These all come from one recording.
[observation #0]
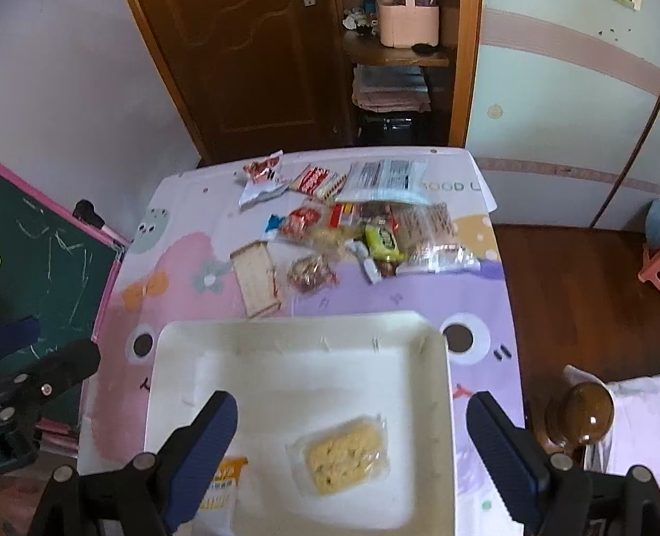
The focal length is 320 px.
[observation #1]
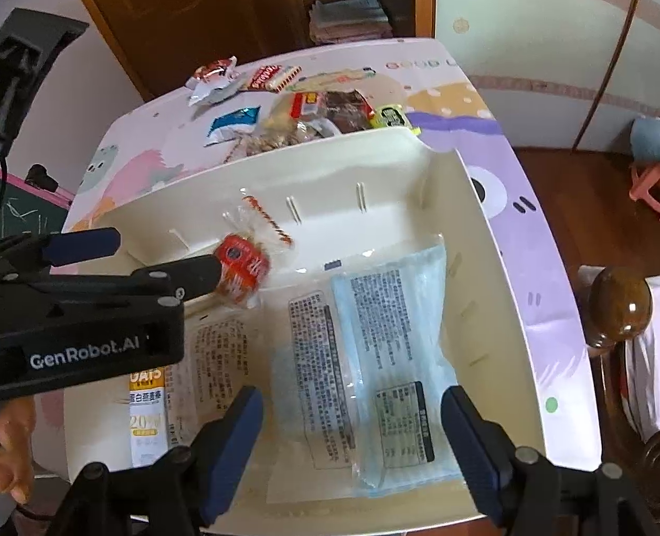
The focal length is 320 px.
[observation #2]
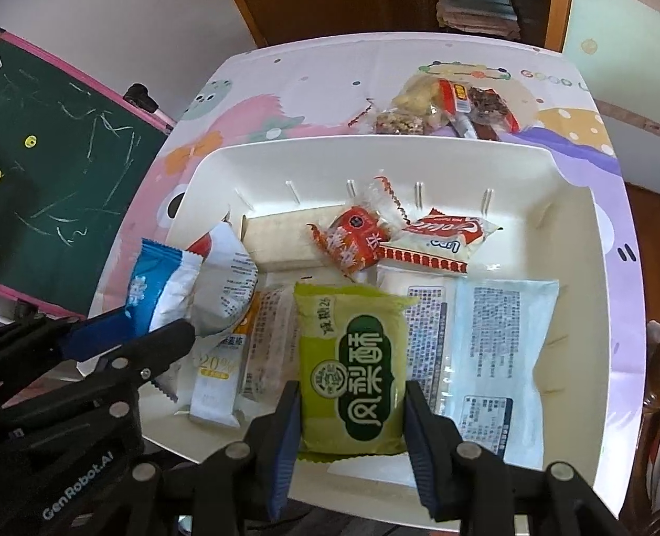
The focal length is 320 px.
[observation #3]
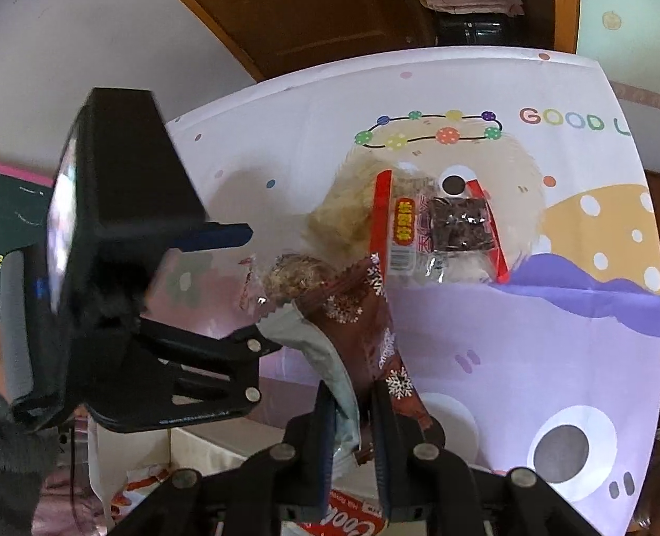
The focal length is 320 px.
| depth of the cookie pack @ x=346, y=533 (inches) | 5 |
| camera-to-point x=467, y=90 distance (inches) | 10 |
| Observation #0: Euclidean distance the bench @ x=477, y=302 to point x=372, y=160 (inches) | 13 |
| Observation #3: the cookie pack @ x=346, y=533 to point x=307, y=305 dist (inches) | 5 |
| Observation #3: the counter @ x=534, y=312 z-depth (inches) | 7 |
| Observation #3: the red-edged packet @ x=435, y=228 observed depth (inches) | 8 |
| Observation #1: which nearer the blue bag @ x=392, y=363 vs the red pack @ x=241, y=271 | blue bag |
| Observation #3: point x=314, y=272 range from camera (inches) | 9 |
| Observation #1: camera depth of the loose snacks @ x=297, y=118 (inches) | 13 |
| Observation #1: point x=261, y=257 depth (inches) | 9 |
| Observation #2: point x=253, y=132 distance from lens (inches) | 16 |
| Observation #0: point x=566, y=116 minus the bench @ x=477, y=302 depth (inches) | 14 |
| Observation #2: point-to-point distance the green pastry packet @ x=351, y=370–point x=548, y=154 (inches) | 8 |
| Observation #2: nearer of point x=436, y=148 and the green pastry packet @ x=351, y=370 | green pastry packet @ x=351, y=370 |
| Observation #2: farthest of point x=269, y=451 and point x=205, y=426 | point x=205, y=426 |
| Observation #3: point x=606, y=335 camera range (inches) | 6 |
